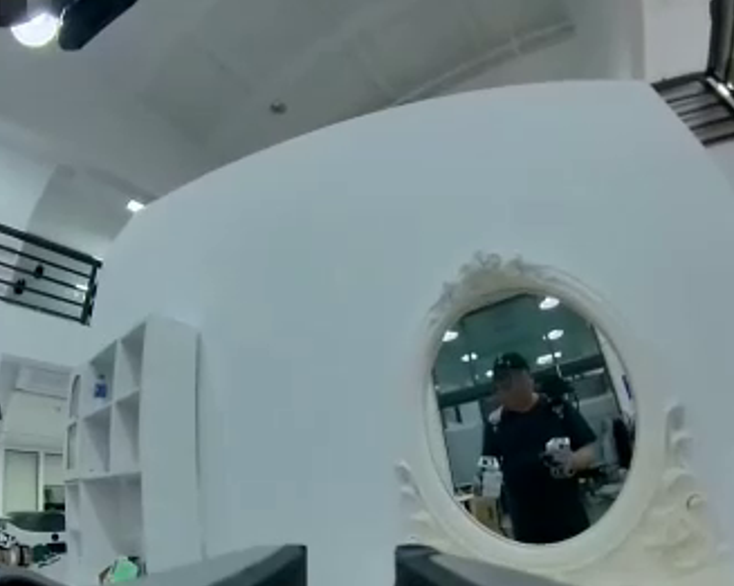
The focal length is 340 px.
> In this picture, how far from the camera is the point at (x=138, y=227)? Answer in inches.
The camera sees the point at (x=138, y=227) at a depth of 104 inches.
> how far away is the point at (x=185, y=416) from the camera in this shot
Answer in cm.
The z-distance from the camera to the point at (x=185, y=416) is 120 centimetres.
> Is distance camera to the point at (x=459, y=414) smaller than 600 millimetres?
No.
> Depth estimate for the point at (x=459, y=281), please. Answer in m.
The distance from the camera to the point at (x=459, y=281) is 0.82 metres.
